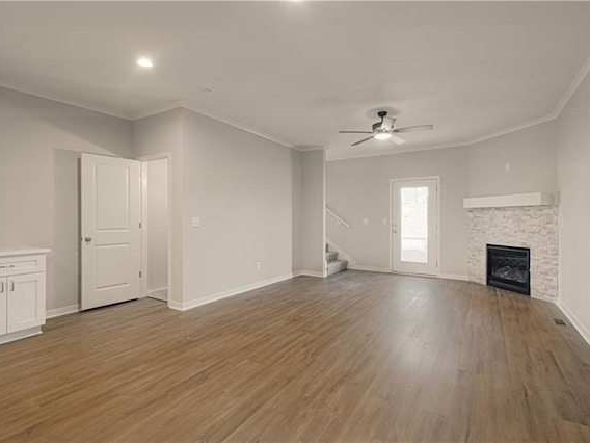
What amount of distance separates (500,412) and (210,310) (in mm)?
3392

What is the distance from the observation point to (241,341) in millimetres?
3269

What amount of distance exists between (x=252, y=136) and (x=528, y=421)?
505cm

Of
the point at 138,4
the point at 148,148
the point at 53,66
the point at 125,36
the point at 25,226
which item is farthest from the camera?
the point at 148,148

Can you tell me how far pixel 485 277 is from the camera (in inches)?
228

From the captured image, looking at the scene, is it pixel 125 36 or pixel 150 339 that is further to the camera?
pixel 150 339

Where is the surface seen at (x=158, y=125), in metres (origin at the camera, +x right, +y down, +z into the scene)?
(-1.95, -1.38, 4.58)

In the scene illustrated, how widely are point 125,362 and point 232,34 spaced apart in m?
2.99

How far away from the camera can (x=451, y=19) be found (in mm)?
2370

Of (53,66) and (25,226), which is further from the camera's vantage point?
(25,226)

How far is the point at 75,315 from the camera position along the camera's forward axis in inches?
164

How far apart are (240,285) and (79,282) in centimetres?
222

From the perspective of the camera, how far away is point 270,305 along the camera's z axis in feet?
15.0

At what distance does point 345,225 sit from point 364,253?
0.84 m

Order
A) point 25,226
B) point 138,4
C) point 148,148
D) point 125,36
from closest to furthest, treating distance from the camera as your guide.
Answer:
point 138,4 → point 125,36 → point 25,226 → point 148,148

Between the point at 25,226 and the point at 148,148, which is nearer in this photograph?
the point at 25,226

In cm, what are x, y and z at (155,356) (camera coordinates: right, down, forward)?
(-129, 125, 296)

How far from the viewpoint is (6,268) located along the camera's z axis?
10.6 ft

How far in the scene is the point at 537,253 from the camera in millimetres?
4859

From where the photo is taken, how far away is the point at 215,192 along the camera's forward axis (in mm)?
4806

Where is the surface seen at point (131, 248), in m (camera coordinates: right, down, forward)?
(-2.45, 0.40, 4.81)

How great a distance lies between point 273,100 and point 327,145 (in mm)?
2601

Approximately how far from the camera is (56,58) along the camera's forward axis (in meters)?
3.13
